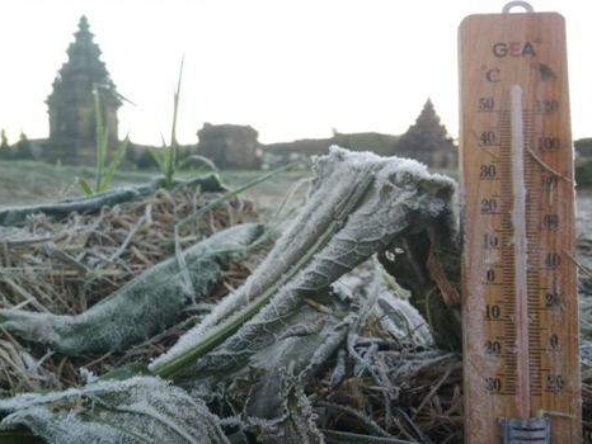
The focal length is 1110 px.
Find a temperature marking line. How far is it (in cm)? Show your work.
Position in the image: (521, 250)
Edges: (516, 85), (526, 417)
Span in the image = sqrt((526 - 516)^2 + (417 - 85)^2) = 332 px
Actual span ≈ 13.2 cm
Depth = focal length * actual span / span in the image = 1110 * 13.2 / 332 = 44.1 cm
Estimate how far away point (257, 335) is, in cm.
46.9
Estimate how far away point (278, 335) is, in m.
0.470
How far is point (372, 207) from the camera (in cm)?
46.9
